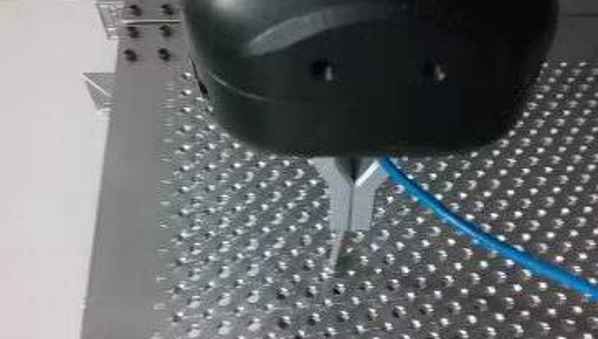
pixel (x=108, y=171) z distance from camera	39.6 cm
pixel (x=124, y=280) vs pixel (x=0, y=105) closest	pixel (x=124, y=280)
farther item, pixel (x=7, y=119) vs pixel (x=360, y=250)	pixel (x=7, y=119)
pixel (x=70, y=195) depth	40.0 cm
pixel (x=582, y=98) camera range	46.5 cm
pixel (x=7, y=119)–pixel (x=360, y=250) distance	32.6 cm
